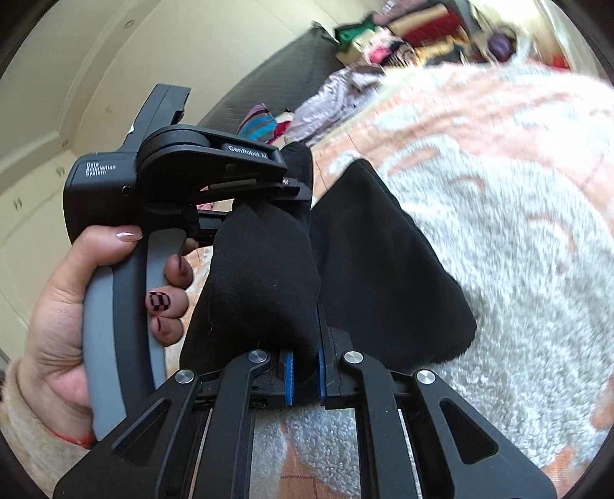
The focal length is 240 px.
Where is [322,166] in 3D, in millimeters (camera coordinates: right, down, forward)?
(33, -159, 413)

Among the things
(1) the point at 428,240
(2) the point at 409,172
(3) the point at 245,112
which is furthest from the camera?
(3) the point at 245,112

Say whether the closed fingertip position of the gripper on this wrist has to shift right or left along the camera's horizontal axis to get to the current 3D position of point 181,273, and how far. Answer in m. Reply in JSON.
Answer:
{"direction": "left", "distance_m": 0.064}

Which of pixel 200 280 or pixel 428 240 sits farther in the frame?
pixel 200 280

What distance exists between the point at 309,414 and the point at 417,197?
0.190 m

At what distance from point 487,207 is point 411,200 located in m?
0.077

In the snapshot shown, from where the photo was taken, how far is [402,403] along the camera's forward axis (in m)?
0.060

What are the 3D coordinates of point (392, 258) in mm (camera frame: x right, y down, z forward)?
(53, 4, 137)

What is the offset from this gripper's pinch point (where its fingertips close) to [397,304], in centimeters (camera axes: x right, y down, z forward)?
(5.0, -0.7, -0.7)

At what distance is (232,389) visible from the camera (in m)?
0.058

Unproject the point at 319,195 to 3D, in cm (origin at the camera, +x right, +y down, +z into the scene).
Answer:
(2.1, -8.5, 34.3)

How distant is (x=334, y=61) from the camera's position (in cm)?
140.9

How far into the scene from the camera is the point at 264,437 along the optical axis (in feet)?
0.397

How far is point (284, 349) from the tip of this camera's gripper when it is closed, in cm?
4.5

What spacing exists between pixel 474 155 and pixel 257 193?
0.193 m

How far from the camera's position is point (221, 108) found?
1.690 metres

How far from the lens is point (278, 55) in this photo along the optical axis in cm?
146.7

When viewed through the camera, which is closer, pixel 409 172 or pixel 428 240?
pixel 428 240

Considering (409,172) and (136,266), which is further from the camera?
(409,172)

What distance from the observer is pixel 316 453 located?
0.095 metres

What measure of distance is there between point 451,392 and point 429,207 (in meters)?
0.155

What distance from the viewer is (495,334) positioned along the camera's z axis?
0.077m

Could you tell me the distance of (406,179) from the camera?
0.714 feet

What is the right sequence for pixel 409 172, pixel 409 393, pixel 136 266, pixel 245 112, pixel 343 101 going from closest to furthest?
pixel 409 393 < pixel 136 266 < pixel 409 172 < pixel 343 101 < pixel 245 112

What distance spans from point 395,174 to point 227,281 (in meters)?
0.224

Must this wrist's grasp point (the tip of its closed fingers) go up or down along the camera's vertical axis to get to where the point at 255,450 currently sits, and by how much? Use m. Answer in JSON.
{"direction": "down", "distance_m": 0.099}

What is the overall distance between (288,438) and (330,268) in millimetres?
122
